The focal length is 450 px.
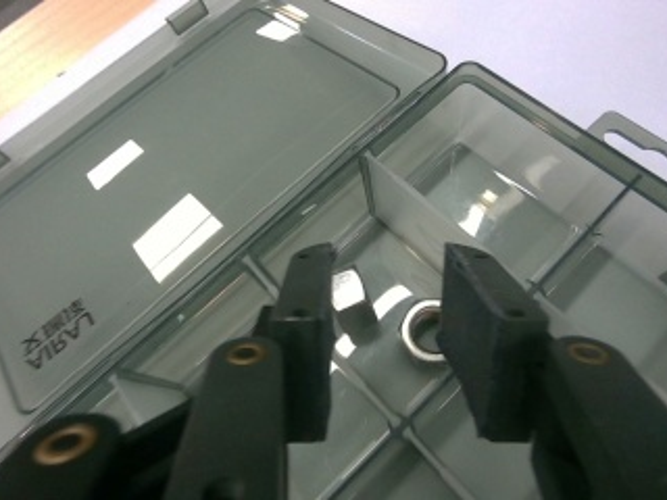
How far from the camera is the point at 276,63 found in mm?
210

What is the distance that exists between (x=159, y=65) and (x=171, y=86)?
16 millimetres

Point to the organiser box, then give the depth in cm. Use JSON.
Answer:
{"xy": [578, 196], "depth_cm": 14.5}

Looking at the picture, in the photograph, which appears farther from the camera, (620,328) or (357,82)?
(357,82)

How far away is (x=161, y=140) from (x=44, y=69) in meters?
0.126

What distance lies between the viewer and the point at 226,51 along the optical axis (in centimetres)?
21.7

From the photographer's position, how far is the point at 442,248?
14.2 cm

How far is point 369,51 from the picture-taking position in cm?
20.6

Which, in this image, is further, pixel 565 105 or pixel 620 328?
pixel 565 105

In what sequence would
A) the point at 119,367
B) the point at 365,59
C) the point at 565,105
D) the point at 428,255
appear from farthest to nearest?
the point at 365,59 > the point at 565,105 > the point at 428,255 > the point at 119,367

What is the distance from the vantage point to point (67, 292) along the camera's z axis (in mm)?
182

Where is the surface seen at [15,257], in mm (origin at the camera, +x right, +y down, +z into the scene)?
(-132, 3, 192)

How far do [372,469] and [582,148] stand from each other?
117mm

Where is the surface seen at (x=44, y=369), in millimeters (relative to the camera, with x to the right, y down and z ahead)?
(-103, 43, 164)

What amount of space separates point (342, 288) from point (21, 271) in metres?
0.140

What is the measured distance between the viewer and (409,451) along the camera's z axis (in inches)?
5.55

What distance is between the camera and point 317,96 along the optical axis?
198 millimetres

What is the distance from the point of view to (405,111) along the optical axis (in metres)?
0.143
